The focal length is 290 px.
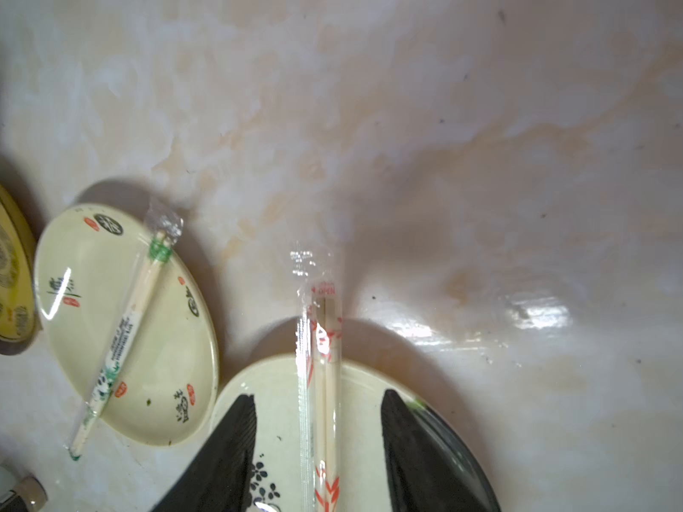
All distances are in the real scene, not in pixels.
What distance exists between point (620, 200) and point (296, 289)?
4.95 inches

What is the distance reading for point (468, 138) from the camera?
10.8 cm

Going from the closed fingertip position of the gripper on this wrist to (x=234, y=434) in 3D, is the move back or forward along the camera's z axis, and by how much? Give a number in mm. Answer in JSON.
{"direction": "back", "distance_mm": 21}

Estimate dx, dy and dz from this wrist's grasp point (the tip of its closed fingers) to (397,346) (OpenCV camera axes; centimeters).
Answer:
(3.3, -0.9, 3.9)

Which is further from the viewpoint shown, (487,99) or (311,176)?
(311,176)

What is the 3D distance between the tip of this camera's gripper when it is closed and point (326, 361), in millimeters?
26

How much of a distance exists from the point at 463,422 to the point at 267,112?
6.17 inches

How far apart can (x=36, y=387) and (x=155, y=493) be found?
14.9cm

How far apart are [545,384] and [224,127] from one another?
17.3 cm

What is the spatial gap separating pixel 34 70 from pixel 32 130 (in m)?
0.036

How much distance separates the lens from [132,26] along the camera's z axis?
133 mm

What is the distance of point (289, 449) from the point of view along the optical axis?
163 mm

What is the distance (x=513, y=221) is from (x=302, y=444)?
146 mm

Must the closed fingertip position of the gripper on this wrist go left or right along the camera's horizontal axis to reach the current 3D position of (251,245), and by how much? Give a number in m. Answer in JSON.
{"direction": "left", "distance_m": 0.039}

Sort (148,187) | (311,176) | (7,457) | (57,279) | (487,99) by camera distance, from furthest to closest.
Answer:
(7,457) → (57,279) → (148,187) → (311,176) → (487,99)

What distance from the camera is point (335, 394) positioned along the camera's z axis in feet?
0.416

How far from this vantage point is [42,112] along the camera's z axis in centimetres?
16.4

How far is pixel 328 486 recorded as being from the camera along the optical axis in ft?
0.436

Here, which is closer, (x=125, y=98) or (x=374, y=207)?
(x=374, y=207)

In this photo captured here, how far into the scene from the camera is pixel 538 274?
114 millimetres

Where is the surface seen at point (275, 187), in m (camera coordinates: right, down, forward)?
(-0.032, -0.031, 0.133)

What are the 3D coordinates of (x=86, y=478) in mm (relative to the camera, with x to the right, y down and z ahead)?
(-240, 195, 255)

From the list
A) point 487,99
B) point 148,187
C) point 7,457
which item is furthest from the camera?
point 7,457

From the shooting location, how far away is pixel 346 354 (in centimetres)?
14.3

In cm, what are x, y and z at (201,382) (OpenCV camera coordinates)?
(-8.5, 7.1, 16.7)

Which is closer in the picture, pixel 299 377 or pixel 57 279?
pixel 299 377

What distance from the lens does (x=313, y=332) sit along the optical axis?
0.398ft
